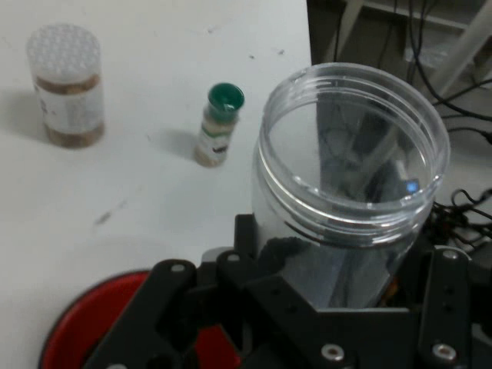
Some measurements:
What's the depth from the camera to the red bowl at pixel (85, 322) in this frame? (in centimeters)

38.0cm

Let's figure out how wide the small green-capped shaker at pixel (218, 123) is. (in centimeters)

3.4cm

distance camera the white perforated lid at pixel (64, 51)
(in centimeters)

42.6cm

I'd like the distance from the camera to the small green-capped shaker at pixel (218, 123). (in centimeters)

47.2cm

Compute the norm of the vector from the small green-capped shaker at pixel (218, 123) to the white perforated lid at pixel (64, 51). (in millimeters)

156mm

